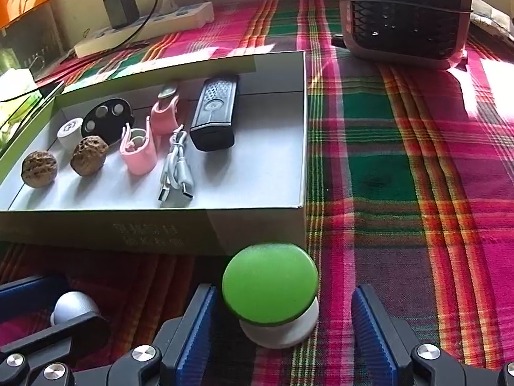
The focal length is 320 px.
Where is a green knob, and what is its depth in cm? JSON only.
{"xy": [269, 283], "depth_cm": 10.6}
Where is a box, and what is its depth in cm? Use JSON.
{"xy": [272, 180], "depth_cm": 17.6}
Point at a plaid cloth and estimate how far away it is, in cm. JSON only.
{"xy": [458, 192], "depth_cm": 16.0}
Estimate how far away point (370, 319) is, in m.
0.093
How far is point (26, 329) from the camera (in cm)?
12.7
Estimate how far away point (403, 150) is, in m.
0.184
